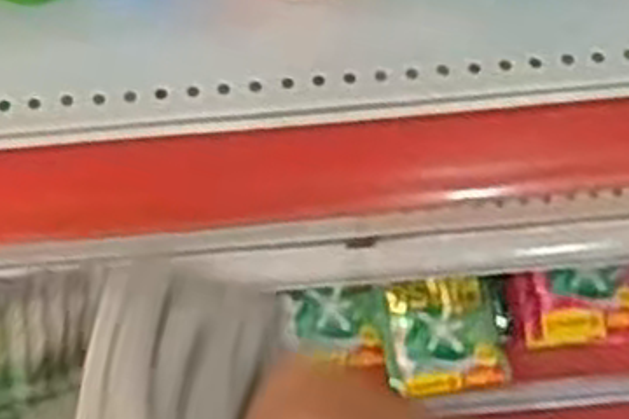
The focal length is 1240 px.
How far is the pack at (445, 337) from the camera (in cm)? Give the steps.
Endpoints: (384, 337), (506, 337)
Actual span ≈ 7.7 cm
Span in the image = 506 − 384 = 122 px
Depth = focal length × actual span / span in the image = 1240 × 7.7 / 122 = 78.3 cm
